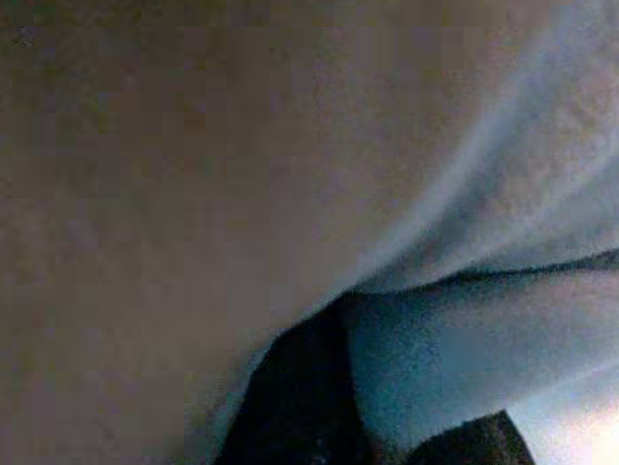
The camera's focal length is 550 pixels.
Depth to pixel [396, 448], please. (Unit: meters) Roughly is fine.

0.06 meters.

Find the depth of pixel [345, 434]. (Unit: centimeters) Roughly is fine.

6 centimeters.

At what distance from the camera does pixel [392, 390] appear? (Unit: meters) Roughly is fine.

0.06 meters.

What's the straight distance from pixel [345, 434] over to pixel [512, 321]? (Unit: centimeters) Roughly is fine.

2 centimeters.

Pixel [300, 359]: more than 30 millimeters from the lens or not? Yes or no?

Yes.

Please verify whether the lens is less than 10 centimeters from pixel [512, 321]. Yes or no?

Yes.

